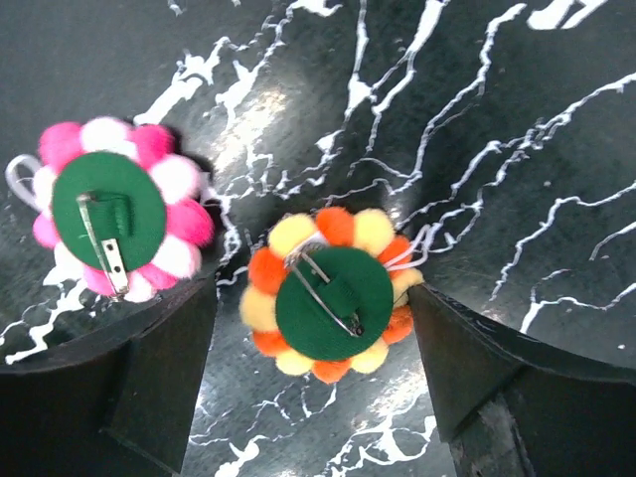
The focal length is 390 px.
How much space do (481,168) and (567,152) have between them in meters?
0.030

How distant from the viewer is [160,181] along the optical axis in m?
0.133

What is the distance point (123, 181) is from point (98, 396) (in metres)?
0.080

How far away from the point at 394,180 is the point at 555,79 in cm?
6.3

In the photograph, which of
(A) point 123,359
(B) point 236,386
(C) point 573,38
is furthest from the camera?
(B) point 236,386

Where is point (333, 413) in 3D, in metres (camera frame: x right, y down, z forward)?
(0.006, 0.075, 0.168)

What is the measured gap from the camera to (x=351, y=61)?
0.433 feet

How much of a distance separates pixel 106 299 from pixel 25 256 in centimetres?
3.6

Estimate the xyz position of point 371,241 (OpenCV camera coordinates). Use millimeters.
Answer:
(18, 0, 134)

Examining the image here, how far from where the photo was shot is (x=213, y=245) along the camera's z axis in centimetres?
15.1

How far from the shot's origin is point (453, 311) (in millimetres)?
111

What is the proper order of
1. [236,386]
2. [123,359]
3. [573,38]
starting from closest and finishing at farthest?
[123,359] → [573,38] → [236,386]

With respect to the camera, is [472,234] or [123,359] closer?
[123,359]

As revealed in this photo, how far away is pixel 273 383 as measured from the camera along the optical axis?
0.541 ft

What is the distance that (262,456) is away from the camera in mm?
175

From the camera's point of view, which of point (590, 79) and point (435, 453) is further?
point (435, 453)

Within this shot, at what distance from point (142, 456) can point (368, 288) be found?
80mm

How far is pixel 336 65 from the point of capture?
13.2 cm

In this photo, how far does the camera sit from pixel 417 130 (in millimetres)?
137

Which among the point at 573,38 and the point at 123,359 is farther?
the point at 573,38

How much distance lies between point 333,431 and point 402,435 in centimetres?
3.1

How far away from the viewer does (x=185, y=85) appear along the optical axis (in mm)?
136

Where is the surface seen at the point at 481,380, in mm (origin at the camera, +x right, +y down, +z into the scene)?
(37, 32, 88)
